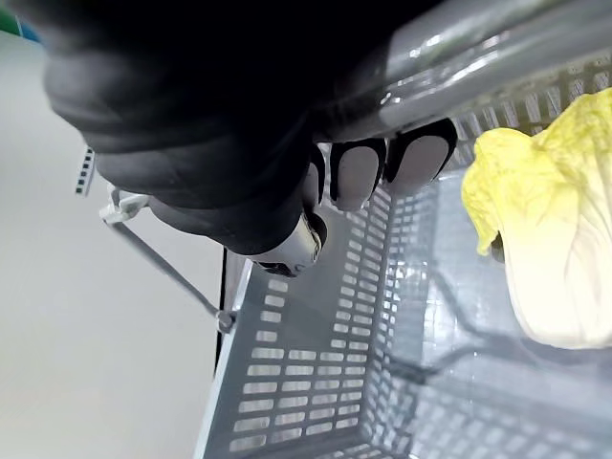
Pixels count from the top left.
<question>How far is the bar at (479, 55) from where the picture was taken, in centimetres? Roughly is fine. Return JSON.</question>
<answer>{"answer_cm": 4}</answer>
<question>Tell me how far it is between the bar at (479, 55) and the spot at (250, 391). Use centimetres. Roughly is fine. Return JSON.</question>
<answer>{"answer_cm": 26}</answer>
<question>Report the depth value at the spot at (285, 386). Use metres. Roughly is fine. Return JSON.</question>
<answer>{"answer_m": 0.27}</answer>
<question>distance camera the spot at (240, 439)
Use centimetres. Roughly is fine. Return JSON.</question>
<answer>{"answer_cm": 23}</answer>
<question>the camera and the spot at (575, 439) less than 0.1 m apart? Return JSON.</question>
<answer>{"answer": false}</answer>
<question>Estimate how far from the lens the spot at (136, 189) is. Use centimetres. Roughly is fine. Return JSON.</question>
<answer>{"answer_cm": 6}</answer>
